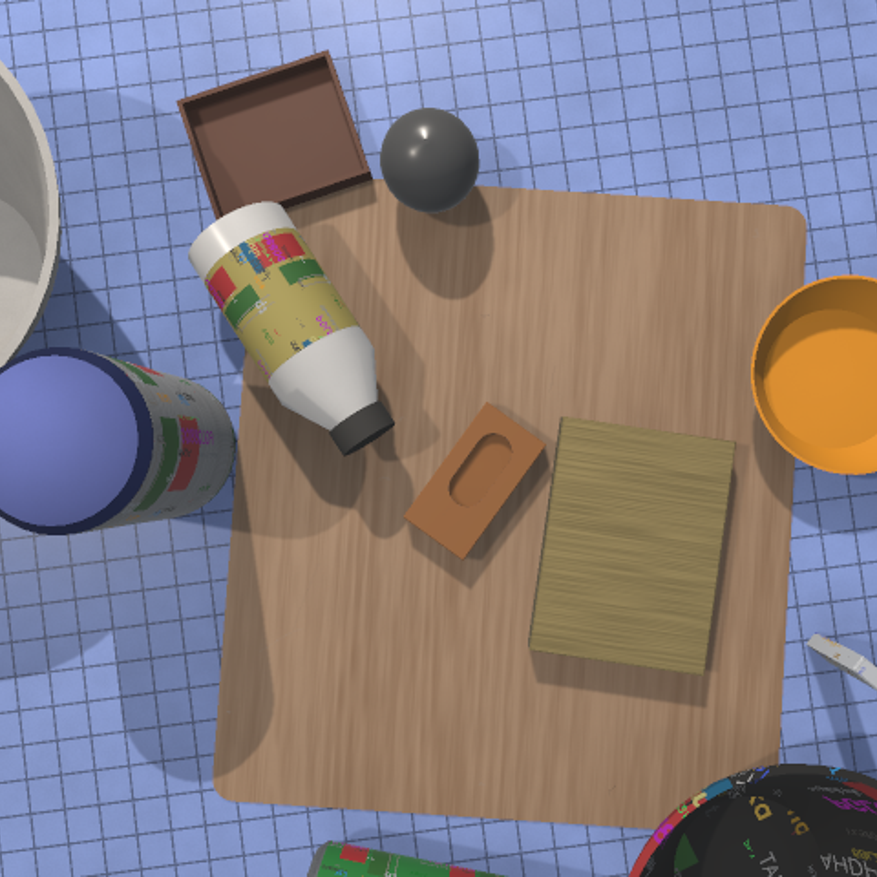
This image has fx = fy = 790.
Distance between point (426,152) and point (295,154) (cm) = 8.8
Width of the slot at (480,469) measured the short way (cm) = 1.9
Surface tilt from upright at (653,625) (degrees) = 90
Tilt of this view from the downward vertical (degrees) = 4
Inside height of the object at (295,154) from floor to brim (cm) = 0.9
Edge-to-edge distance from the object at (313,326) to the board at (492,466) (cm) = 3.1
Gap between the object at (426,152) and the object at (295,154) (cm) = 1.0
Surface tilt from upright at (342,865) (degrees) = 15
